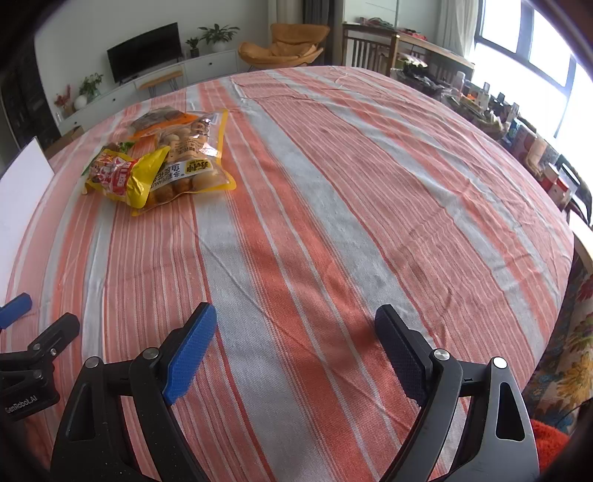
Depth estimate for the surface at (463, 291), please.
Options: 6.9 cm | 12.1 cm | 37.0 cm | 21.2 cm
12.1 cm
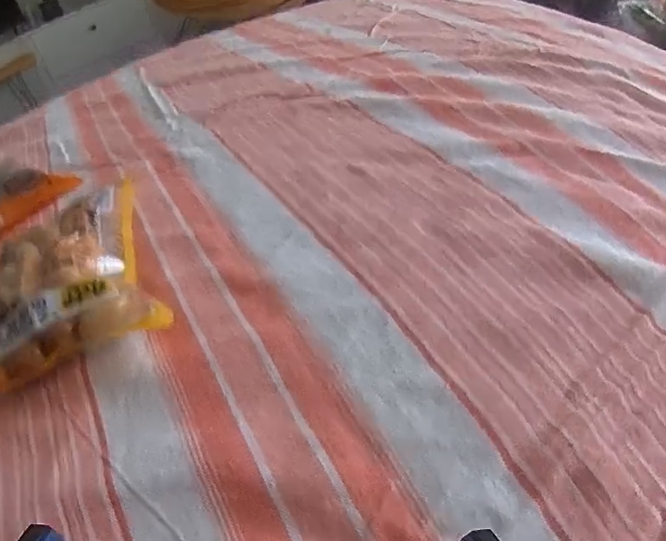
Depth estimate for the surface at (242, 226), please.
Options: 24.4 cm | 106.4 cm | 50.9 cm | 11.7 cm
24.4 cm
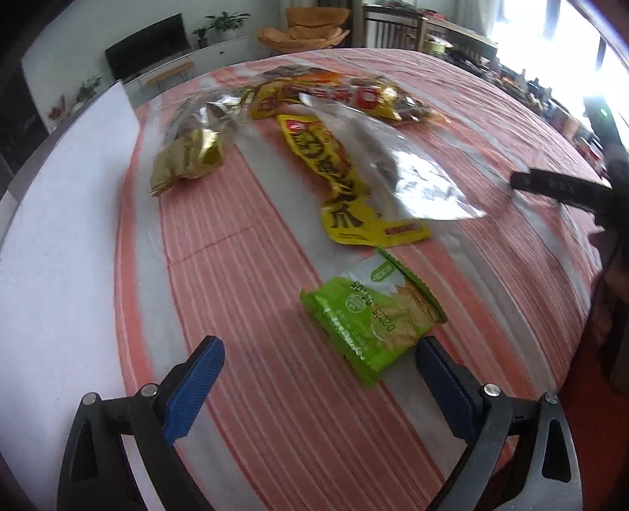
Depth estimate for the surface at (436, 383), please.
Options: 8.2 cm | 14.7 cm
8.2 cm
